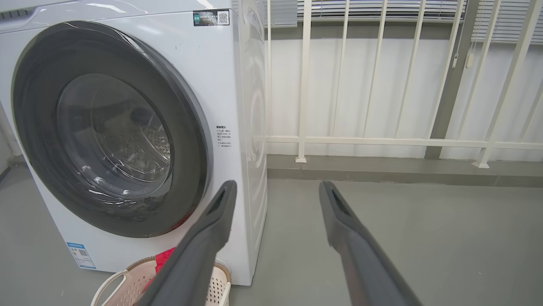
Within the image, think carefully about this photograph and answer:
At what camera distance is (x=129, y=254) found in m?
0.636

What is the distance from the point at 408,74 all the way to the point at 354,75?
0.299m

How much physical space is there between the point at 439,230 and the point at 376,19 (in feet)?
3.775

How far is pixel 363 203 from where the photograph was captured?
1085 mm

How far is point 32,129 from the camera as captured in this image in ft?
1.570

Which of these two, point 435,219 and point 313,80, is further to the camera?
point 313,80

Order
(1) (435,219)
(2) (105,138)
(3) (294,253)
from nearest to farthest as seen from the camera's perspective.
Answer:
(2) (105,138)
(3) (294,253)
(1) (435,219)

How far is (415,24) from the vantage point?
116.4 cm

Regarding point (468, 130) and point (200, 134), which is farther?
point (468, 130)

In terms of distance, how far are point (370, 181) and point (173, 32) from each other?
4.197ft

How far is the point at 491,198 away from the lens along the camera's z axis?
109.1cm

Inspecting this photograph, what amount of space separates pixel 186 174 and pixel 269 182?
0.884 m

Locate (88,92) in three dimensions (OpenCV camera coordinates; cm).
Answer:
(-42.6, -18.2, 48.4)

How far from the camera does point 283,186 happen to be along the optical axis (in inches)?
49.99

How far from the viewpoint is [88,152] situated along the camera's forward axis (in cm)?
56.3

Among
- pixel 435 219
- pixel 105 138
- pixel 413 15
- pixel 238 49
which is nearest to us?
pixel 238 49

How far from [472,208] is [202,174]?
1.321m

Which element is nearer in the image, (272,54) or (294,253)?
(294,253)

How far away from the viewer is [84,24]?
0.355 meters

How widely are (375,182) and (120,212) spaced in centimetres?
129.3

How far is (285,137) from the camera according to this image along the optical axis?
55.71 inches

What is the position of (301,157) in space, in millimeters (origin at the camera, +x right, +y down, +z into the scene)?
(225, -81, 1416)

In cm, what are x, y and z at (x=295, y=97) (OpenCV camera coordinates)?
(17.7, -48.5, 138.9)
